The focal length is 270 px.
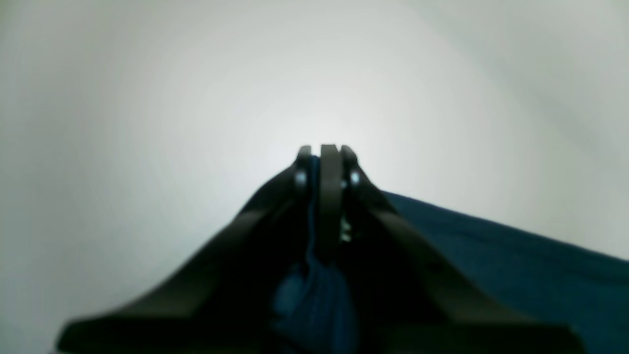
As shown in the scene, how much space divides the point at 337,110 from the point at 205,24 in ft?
0.315

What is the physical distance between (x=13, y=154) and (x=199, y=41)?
0.114 m

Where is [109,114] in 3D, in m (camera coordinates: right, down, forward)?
(-0.113, -0.035, 0.142)

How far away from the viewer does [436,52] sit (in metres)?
0.157

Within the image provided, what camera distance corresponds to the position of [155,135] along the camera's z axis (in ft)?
0.458

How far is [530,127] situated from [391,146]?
79 millimetres

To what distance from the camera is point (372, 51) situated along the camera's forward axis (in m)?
0.156

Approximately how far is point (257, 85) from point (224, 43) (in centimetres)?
3.5

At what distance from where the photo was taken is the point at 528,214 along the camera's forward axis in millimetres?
135

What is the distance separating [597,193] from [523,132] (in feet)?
0.158

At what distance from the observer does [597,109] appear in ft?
0.490

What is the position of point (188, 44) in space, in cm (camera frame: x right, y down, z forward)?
(-7.6, -7.8, 15.4)

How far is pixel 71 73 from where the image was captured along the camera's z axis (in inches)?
5.82

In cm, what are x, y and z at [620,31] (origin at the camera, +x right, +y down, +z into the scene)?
(19.3, -9.5, 16.5)

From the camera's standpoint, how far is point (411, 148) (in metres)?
0.141

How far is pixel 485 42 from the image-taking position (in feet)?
0.525

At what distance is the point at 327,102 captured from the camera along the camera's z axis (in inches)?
5.77

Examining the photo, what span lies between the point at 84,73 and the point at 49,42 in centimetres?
3.3
